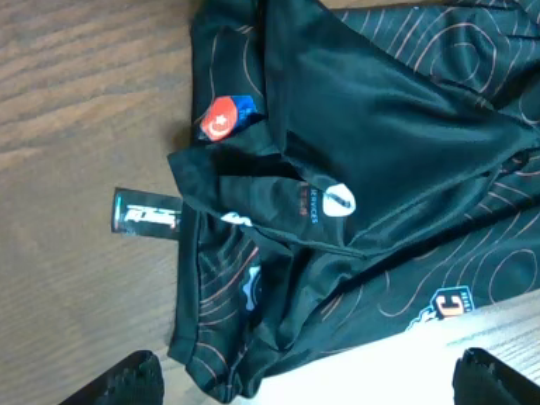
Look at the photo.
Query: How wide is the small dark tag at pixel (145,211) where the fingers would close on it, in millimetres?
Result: 29 mm
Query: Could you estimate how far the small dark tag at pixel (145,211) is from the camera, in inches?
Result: 12.3 in
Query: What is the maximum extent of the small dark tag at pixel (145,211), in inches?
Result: 1.8 in
